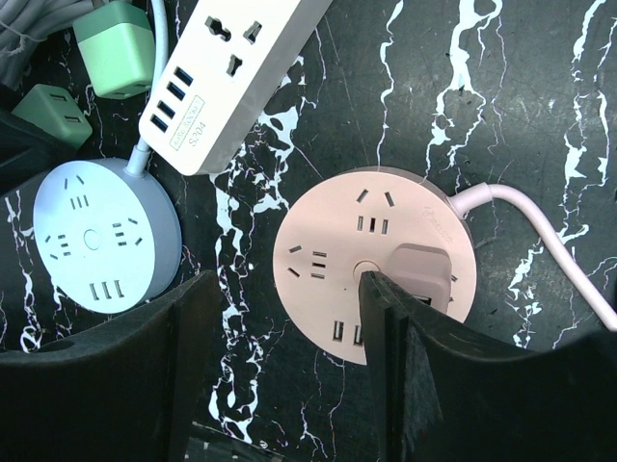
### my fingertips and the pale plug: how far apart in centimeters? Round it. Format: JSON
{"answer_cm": 5}

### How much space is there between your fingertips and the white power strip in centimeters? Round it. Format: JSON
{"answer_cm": 12}

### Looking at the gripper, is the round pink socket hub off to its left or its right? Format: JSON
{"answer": "right"}

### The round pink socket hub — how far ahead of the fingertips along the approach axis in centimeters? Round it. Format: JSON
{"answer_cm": 4}

